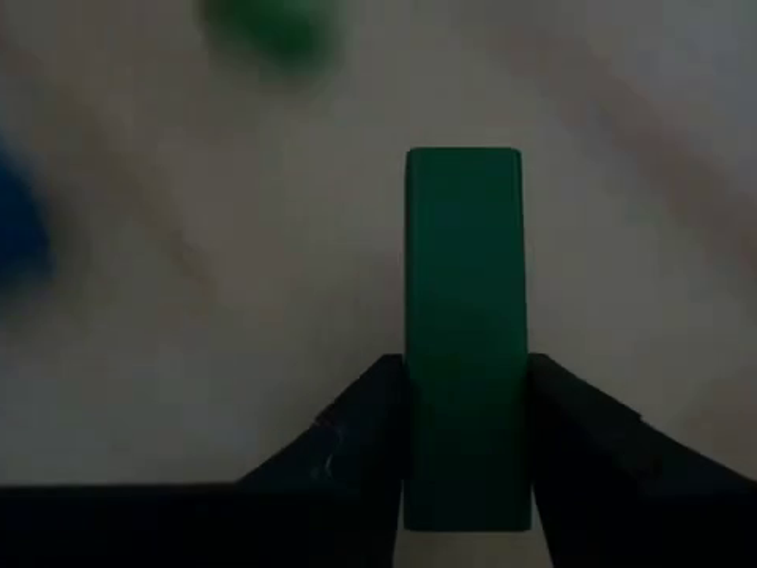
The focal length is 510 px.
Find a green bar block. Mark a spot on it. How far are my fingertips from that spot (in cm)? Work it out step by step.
Where the fingertips would meet: at (464, 374), depth ≈ 10.9 cm
Green bar block: at (467, 349), depth ≈ 9.1 cm
Ahead = object depth - fingertip depth = 9.1 - 10.9 = -1.8 cm
Right of the fingertips ≈ -0.1 cm
Down from the fingertips ≈ -0.7 cm
Total distance = √(ahead² + right² + down²) = √((-1.8)² + (-0.1)² + (-0.7)²) = 1.9 cm
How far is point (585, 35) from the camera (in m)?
0.18
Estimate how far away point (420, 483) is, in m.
0.09
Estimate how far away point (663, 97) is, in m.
0.17
